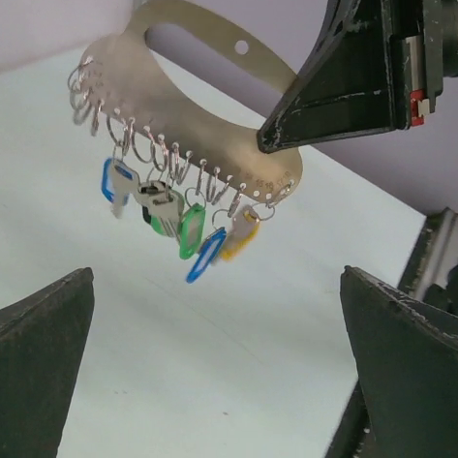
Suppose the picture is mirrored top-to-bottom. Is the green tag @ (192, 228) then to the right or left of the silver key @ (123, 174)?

Right

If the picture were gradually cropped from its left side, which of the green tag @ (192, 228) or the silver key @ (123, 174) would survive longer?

The green tag

